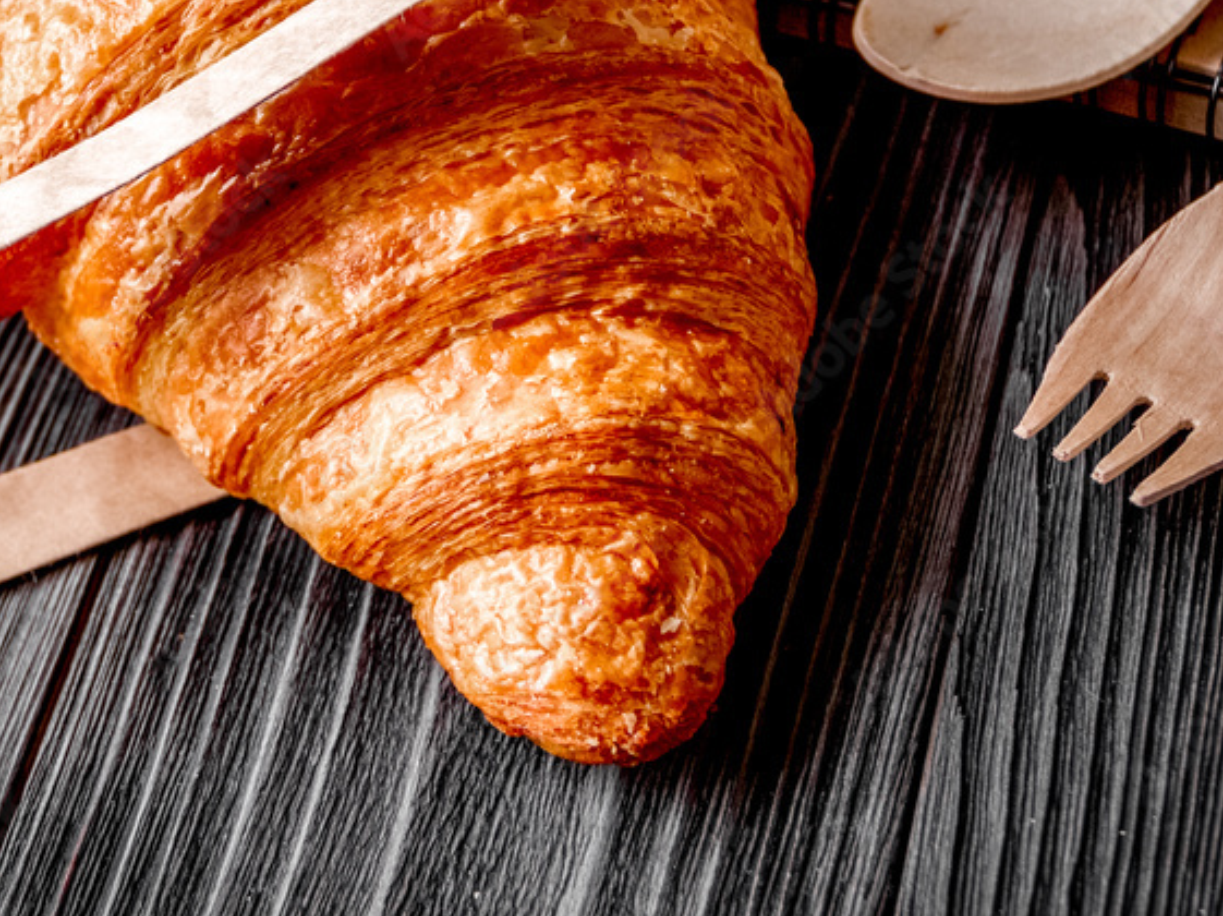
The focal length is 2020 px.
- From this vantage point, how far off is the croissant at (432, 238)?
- Roughly 19.4 cm
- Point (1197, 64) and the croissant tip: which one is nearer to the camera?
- The croissant tip
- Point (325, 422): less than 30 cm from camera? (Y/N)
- Y
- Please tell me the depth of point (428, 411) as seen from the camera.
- Roughly 19.6 cm
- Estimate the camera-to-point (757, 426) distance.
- Roughly 20.0 cm
